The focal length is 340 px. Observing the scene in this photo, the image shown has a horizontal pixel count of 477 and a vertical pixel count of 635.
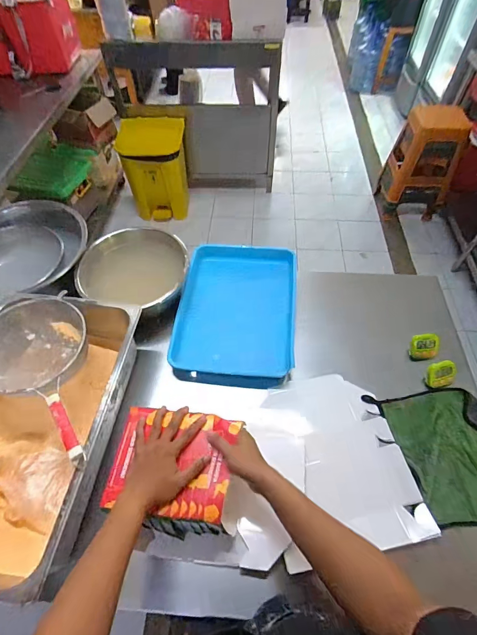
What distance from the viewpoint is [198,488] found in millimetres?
568

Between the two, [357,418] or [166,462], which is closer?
[166,462]

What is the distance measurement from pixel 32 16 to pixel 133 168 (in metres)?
0.793

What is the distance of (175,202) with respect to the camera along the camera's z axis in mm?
2309

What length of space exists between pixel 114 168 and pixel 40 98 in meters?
0.605

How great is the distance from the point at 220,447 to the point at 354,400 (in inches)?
13.72

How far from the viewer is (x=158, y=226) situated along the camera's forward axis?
7.786 ft

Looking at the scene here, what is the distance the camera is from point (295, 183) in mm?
2727

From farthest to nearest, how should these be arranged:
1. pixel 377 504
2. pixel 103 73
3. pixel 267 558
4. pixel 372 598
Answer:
pixel 103 73, pixel 377 504, pixel 267 558, pixel 372 598

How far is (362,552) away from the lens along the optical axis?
0.435 metres

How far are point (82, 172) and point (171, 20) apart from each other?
0.928 metres

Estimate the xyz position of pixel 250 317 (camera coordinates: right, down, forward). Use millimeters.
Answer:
(32, 1, 906)

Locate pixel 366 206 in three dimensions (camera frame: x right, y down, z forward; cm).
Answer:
(100.8, -87.5, 264.8)

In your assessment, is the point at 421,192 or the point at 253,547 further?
the point at 421,192

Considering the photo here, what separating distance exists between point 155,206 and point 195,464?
2.043 metres

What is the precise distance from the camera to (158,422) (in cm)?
63.5

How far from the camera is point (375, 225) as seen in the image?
2.173m

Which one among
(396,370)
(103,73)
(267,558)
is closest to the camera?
(267,558)

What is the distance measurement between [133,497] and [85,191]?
1956 millimetres

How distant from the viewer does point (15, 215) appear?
952 millimetres

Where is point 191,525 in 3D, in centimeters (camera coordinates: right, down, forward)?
(-7.7, 34.8, 56.0)

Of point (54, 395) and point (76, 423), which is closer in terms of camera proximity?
point (54, 395)

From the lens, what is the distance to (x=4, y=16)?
1.518 m
